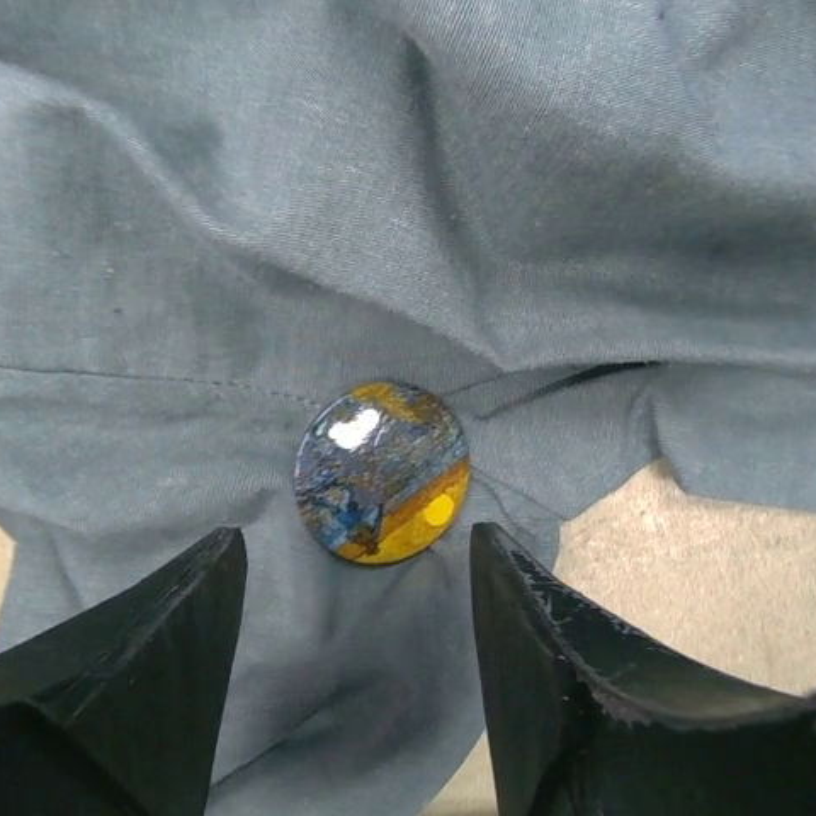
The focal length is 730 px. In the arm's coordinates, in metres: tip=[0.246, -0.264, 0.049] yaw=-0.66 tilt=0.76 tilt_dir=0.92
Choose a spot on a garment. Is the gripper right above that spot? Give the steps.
Garment: pixel (113, 221)
Spot straight below the gripper: (363, 514)
Offset right in the image ~ -0.045 m
Offset up in the image ~ 0.061 m
Image right, in the arm's axes = (cos(yaw), sin(yaw)) = (cos(-0.66), sin(-0.66)) = (0.790, -0.613)
Image up, in the arm's axes = (-sin(yaw), cos(yaw)) = (0.613, 0.790)
Move = offset right * image right + offset up * image up = -0.045 * (0.790, -0.613) + 0.061 * (0.613, 0.790) = (0.002, 0.076) m
Goal = tip + move = (0.246, -0.264) + (0.002, 0.076) = (0.248, -0.188) m
Length of the move = sqrt(0.002**2 + 0.076**2) = 0.076 m
Lined up (within 0.02 m)? 0.076 >= 0.02, so no
